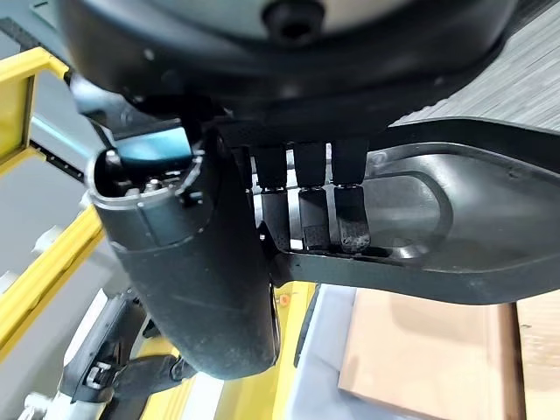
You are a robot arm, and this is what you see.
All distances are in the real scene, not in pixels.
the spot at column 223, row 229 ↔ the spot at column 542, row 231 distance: 15 cm
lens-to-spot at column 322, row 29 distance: 5 cm
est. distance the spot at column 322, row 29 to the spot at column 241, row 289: 6 cm
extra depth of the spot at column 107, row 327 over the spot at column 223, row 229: 20 cm
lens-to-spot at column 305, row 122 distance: 7 cm
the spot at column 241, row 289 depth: 7 cm
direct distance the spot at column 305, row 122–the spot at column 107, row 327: 30 cm
